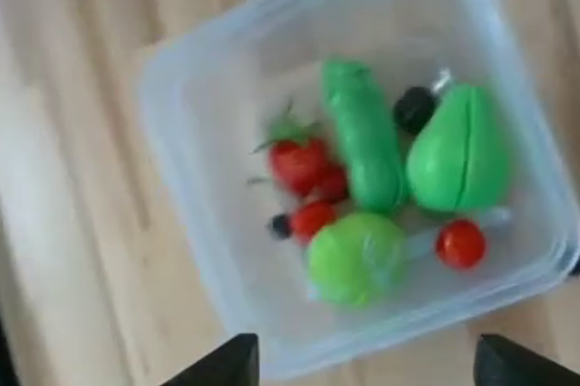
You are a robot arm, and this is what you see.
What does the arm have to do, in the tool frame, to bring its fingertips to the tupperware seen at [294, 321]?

3.2 centimeters to the left; 8.4 centimeters down; 19.6 centimeters forward

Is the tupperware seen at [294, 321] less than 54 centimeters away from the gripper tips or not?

Yes

